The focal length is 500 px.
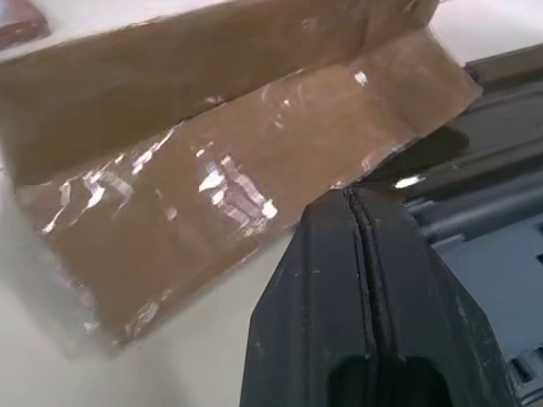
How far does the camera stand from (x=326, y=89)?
0.713 feet

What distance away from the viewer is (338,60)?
0.220 meters

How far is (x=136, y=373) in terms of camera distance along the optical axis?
0.555 ft

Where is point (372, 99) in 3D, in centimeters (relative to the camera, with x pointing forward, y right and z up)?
(22.6, 4.6, 4.8)

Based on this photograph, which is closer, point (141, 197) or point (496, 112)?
point (141, 197)

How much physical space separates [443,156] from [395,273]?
17.5 centimetres

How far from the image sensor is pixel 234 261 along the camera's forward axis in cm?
18.9

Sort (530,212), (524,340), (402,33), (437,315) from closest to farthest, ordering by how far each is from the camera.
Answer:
(437,315) < (524,340) < (530,212) < (402,33)

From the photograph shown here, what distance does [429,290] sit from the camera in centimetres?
6.6

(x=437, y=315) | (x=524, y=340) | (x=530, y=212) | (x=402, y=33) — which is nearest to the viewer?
(x=437, y=315)

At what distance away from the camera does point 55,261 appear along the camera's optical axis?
171 mm

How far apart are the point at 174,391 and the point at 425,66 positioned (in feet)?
0.591

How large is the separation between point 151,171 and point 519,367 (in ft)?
0.444

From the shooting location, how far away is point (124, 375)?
0.169 meters

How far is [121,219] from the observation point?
177mm

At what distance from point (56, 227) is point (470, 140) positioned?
0.601 feet

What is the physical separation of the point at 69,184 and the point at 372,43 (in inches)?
5.67

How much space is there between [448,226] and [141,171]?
0.367 ft

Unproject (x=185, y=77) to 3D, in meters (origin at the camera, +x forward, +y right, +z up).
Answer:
(0.174, -0.030, 0.044)

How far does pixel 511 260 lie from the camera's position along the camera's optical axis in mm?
173

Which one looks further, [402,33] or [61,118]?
[402,33]

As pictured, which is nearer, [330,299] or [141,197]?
[330,299]

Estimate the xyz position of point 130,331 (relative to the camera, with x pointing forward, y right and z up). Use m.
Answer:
(0.173, -0.047, -0.042)
